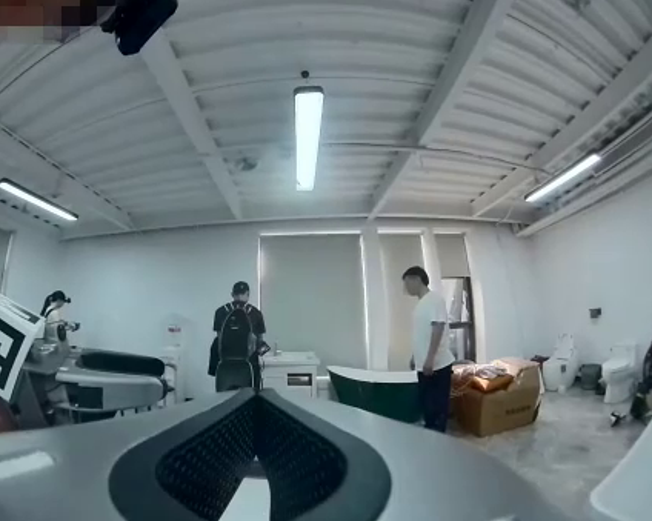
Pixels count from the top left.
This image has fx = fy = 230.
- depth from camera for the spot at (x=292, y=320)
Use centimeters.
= 320.8
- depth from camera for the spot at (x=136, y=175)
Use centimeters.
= 201.9
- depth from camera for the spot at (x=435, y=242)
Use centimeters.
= 375.9
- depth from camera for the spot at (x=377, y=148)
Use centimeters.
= 198.0
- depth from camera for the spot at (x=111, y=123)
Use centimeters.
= 128.0
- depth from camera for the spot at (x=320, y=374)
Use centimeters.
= 308.4
